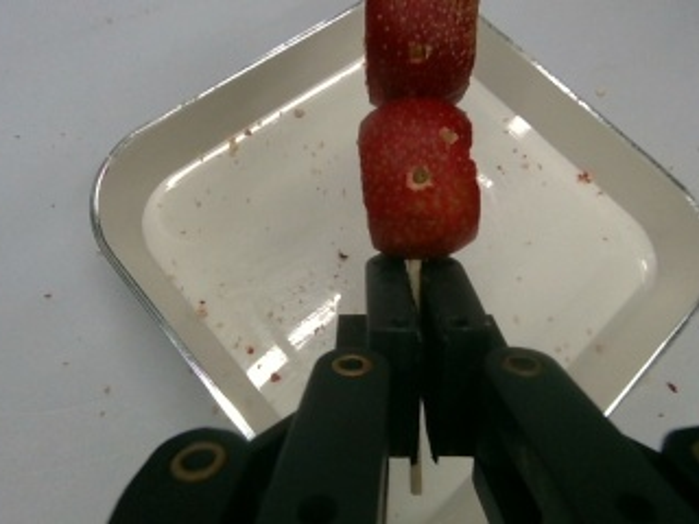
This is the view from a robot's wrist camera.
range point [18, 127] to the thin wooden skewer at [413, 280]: 0.152 meters.
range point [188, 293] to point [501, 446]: 0.105 meters.
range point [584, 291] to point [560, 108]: 0.066 meters.
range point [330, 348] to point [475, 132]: 0.096 meters.
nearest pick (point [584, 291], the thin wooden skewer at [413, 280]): The thin wooden skewer at [413, 280].
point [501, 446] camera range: 0.065 meters.
